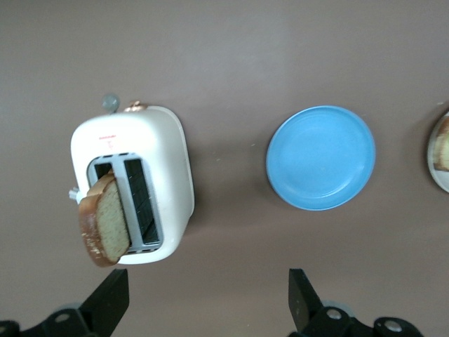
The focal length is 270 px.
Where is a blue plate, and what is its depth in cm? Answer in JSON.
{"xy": [321, 154], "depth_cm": 51.7}
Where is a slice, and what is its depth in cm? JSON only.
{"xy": [105, 235], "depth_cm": 33.4}
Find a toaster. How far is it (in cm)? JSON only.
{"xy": [139, 144], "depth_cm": 36.0}
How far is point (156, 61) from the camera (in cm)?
48.5
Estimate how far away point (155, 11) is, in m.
0.464
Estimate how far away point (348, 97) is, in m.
0.497
